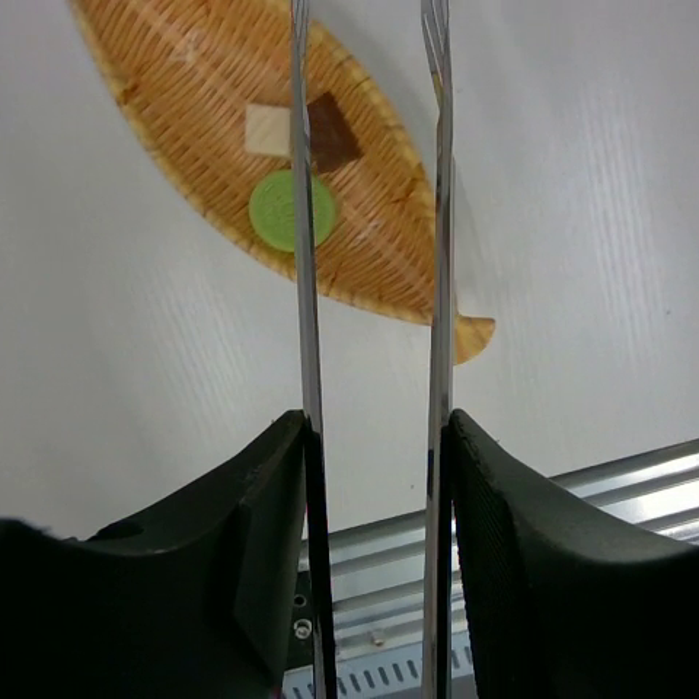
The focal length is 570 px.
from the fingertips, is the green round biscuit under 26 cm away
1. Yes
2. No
1
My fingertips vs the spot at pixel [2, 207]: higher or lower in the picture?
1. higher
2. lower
2
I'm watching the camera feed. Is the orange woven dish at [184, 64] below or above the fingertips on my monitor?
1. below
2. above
2
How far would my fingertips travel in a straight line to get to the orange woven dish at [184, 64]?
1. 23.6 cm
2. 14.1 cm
1
